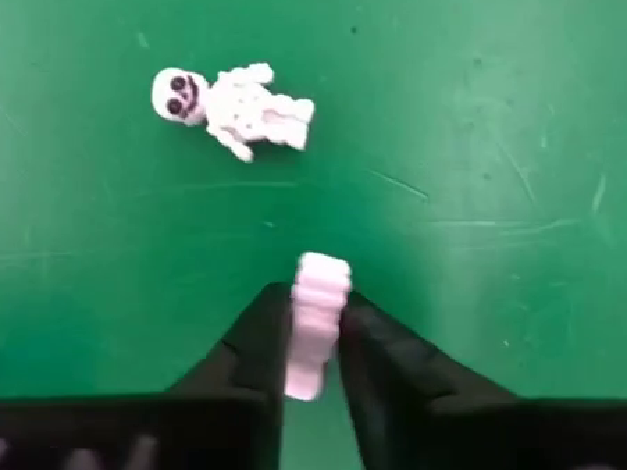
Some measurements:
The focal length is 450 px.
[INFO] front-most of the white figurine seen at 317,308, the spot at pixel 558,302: white figurine seen at 317,308
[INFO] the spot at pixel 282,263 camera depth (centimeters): 11.4
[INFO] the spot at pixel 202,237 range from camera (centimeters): 11.3
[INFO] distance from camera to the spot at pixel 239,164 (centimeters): 11.1
